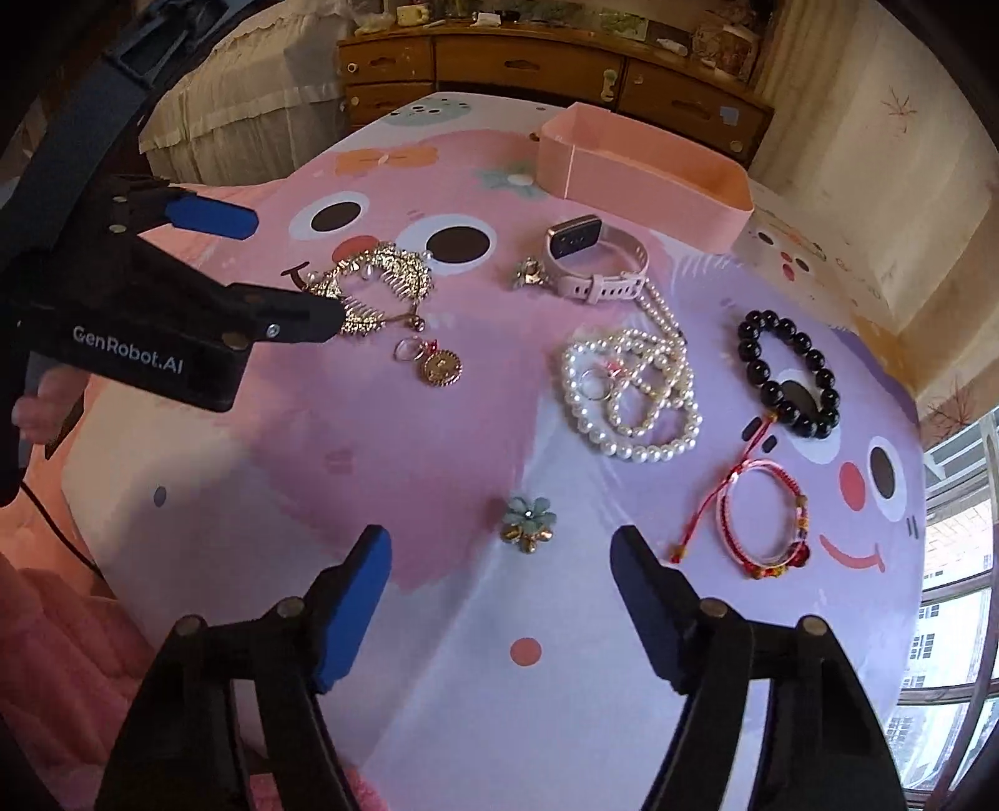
Looking from the bottom of the picture upward, is the pink watch seen earlier than the blue flower brooch?
no
If a portrait-mode effect kept the foreground crisp and blurred the background, which of the blue flower brooch or the pink watch would end up blurrier?
the pink watch
